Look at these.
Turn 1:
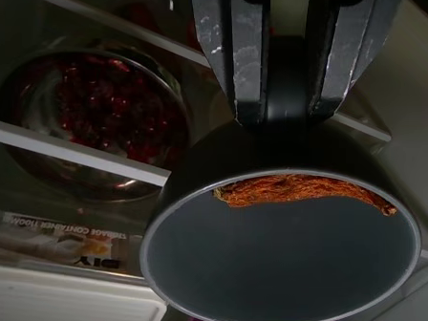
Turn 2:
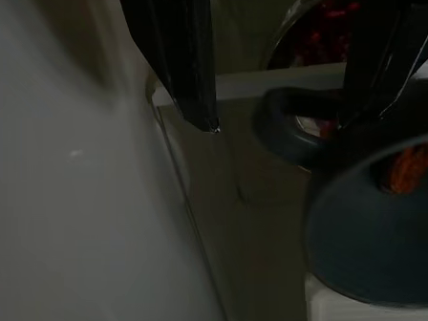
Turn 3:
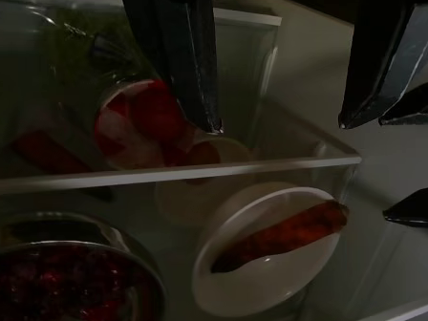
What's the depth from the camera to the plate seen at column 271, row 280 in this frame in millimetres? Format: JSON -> {"estimate_mm": 410}
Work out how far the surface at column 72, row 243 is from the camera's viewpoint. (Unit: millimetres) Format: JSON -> {"estimate_mm": 271}
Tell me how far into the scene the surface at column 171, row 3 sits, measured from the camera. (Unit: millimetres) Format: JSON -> {"estimate_mm": 68}
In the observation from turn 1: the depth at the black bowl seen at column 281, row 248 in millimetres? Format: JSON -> {"estimate_mm": 183}
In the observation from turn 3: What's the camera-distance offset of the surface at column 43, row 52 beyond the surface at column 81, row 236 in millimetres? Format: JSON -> {"estimate_mm": 196}
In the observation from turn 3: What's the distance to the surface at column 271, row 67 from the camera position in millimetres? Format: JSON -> {"estimate_mm": 585}
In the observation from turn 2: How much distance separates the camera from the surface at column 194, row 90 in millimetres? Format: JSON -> {"estimate_mm": 89}
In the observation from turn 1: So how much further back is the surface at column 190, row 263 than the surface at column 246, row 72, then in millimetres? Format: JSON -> {"estimate_mm": 86}
